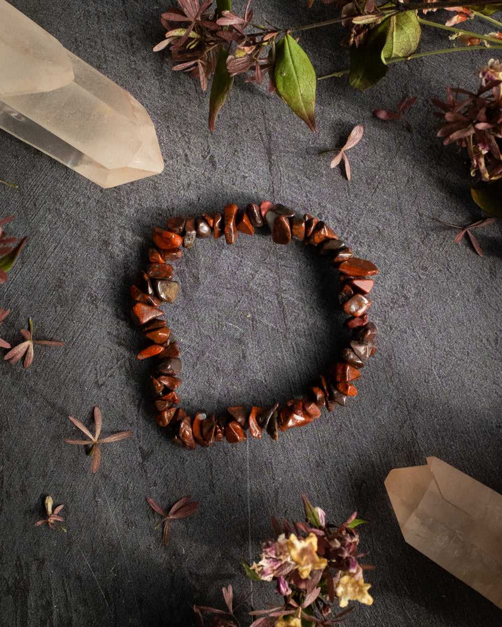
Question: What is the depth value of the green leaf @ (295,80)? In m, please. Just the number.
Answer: 0.199

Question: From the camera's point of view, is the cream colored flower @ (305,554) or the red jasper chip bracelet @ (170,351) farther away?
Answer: red jasper chip bracelet

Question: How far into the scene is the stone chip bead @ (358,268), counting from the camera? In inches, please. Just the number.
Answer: 8.1

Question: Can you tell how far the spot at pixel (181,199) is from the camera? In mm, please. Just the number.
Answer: 212

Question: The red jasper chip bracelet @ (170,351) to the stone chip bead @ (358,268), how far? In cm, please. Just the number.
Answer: 6.2

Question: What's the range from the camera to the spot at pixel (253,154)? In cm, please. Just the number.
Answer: 21.6

